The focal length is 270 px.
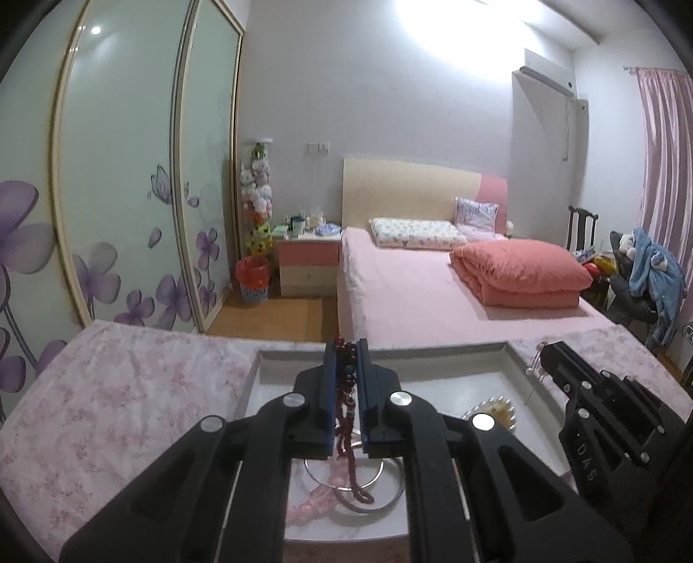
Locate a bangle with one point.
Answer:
(347,489)

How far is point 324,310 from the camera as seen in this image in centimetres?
185.8

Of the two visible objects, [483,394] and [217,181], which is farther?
[217,181]

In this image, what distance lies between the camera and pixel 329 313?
71.71 inches

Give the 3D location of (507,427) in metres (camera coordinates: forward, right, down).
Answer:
(0.193, 0.153, 0.138)

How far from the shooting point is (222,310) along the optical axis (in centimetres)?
177.8

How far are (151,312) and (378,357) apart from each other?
1.18 meters

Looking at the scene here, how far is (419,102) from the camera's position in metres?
1.77

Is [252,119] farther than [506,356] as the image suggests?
Yes

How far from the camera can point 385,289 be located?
122.2 centimetres

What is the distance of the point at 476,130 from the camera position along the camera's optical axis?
73.25 inches

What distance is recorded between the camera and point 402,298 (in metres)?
1.15

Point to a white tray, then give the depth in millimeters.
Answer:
(473, 353), 315 millimeters

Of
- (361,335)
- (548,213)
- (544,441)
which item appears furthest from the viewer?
(548,213)

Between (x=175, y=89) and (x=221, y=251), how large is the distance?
119.8cm

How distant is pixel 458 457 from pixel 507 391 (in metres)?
0.28

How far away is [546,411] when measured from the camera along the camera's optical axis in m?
0.21

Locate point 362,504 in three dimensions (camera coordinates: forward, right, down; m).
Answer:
(0.160, 0.013, 0.179)

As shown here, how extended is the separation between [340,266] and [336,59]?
66.59 inches
